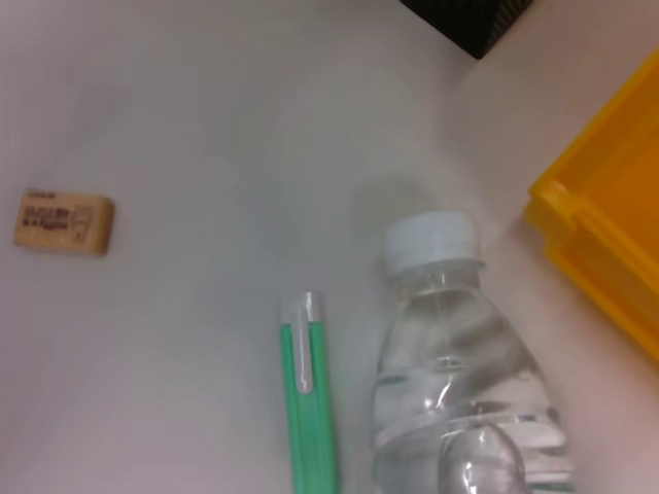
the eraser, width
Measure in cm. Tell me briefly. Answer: The span of the eraser from edge to edge is 2.3 centimeters.
